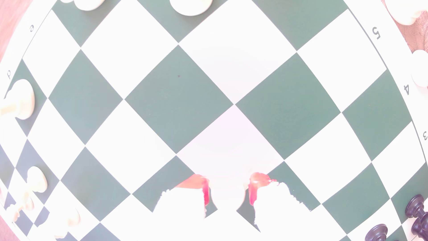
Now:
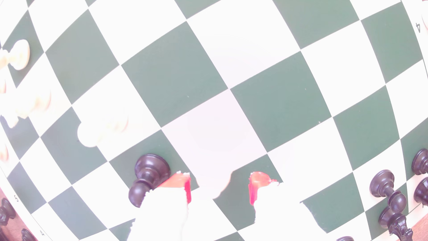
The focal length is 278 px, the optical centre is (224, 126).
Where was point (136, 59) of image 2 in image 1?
[143, 189]
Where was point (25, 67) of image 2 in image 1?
[47, 189]
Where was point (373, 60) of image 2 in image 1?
[357, 146]
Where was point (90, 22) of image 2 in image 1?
[93, 159]
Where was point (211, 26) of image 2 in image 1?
[200, 158]
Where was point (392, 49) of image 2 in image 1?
[378, 127]
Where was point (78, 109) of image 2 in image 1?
[106, 225]
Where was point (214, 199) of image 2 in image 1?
out of view
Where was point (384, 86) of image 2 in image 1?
[371, 164]
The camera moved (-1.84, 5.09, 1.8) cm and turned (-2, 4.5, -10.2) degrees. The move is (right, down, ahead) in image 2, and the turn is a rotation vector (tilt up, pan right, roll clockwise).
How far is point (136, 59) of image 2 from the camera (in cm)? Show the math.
Same point in image 1: (143, 189)
Lens distortion: too large to triangulate
Depth by eye ≈ 11.8 cm
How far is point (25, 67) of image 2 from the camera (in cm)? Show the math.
Same point in image 1: (47, 189)
Lens distortion: too large to triangulate
Depth by eye ≈ 11.7 cm
